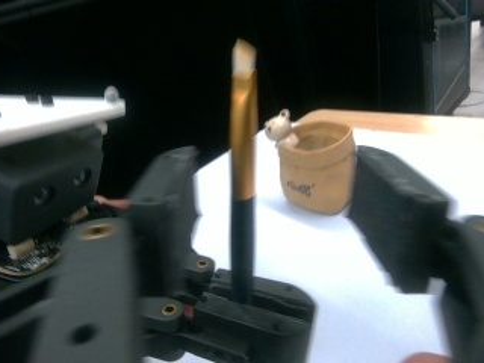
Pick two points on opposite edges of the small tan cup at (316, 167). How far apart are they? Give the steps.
True size: about 9.5 cm
Edges: (316, 123), (316, 210)
Apparent size = 210 - 123 = 87 px
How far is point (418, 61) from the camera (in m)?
1.32
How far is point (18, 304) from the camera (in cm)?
7.0
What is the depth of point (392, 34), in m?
1.25
